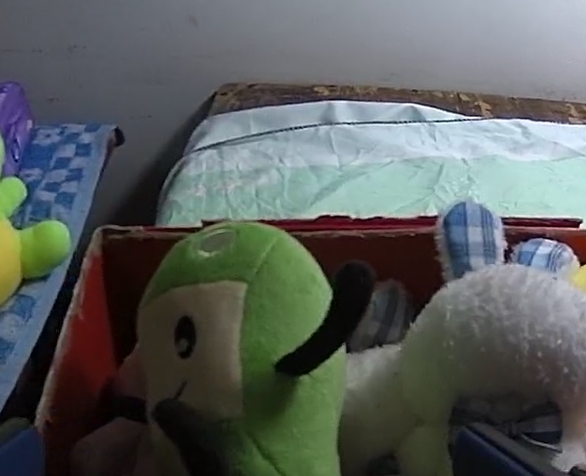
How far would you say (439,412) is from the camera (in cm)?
21.1

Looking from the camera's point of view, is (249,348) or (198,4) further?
(198,4)

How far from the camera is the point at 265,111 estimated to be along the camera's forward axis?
2.091 feet

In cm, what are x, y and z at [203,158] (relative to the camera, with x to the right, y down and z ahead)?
(-8.3, -7.5, 59.1)

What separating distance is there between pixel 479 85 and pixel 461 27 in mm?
75

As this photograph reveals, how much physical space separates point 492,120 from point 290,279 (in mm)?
479

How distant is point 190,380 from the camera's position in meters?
0.19

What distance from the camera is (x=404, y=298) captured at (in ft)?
1.02

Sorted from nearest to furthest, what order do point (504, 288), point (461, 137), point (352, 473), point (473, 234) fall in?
1. point (504, 288)
2. point (352, 473)
3. point (473, 234)
4. point (461, 137)

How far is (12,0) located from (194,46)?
9.03 inches

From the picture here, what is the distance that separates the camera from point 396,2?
2.148 feet

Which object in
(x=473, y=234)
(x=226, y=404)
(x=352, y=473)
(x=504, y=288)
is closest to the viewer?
(x=226, y=404)

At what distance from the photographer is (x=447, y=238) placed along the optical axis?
278mm

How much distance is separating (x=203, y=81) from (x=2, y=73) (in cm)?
26.2

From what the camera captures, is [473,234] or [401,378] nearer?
[401,378]

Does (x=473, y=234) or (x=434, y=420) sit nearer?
(x=434, y=420)

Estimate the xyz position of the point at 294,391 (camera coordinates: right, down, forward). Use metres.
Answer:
(0.001, 0.047, 0.190)

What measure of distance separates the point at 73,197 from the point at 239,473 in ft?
1.46

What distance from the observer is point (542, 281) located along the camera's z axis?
0.21 metres

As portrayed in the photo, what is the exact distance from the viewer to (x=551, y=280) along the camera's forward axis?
21.0 centimetres

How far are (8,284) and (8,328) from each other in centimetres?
3.4

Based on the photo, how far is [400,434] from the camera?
235 millimetres

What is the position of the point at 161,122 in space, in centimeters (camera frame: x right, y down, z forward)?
(-16.0, -14.3, 76.5)
